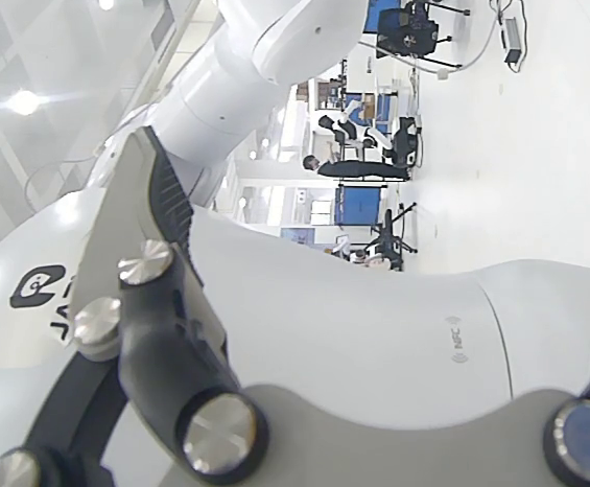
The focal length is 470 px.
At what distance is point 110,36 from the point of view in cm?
449.1

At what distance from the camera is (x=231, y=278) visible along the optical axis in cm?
42.9

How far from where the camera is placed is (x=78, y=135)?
4529 millimetres

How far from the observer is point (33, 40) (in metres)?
3.855

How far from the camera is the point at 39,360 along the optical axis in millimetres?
395

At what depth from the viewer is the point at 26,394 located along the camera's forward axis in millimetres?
387

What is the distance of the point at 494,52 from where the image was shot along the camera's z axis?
103.58 inches

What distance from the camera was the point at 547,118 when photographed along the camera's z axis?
200.5 cm
